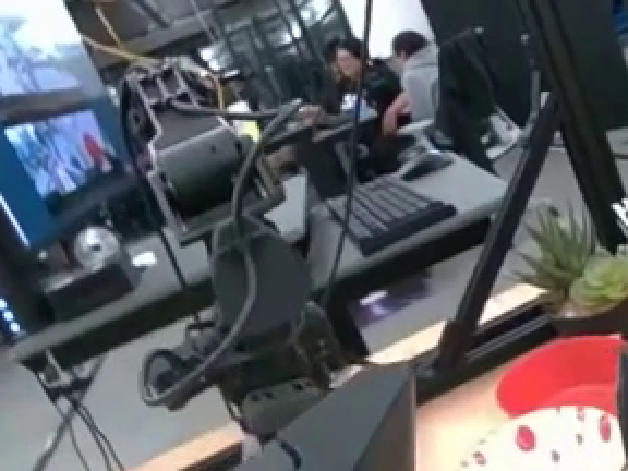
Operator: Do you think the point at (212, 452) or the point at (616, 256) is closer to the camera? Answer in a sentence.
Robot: Weighing the point at (212, 452) against the point at (616, 256) for camera distance, the nearer is the point at (616, 256).
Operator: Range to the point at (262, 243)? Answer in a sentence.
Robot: Measured from the camera, the point at (262, 243) is 471 mm away.
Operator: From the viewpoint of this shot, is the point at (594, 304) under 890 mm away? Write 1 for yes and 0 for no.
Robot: 1
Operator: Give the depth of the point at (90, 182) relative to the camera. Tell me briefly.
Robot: The point at (90, 182) is at a depth of 1307 mm.
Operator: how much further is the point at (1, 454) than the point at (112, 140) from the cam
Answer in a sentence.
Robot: Along the optical axis, the point at (1, 454) is offset behind the point at (112, 140) by 2289 mm.
